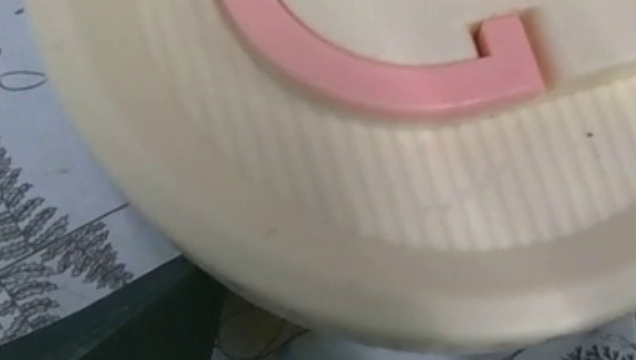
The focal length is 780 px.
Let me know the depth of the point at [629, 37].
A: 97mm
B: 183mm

A

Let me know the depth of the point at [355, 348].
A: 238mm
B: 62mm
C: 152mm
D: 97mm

C

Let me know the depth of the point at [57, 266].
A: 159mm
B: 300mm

A

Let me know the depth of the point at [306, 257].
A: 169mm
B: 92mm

B

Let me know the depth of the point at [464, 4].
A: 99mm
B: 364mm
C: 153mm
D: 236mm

A

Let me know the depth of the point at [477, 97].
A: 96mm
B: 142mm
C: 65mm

A

